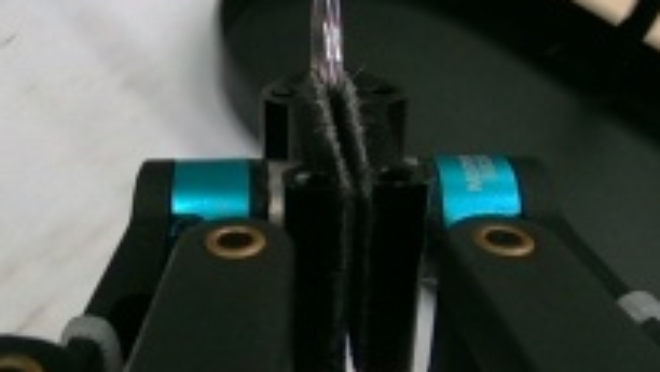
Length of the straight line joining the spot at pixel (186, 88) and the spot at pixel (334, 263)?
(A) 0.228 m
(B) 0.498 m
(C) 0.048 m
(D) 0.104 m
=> A
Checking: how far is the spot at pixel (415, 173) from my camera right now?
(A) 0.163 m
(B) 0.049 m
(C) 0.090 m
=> C
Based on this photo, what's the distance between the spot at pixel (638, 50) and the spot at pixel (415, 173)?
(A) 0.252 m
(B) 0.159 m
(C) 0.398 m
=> A
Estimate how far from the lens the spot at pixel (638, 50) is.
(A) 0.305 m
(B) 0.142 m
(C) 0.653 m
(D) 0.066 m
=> A
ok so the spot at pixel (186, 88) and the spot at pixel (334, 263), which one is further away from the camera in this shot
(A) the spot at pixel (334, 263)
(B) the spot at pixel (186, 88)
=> B
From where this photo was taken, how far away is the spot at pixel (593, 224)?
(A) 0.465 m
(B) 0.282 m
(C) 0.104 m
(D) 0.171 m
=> B
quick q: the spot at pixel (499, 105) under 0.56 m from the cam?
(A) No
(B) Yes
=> B
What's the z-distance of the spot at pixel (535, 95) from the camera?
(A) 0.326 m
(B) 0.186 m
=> A
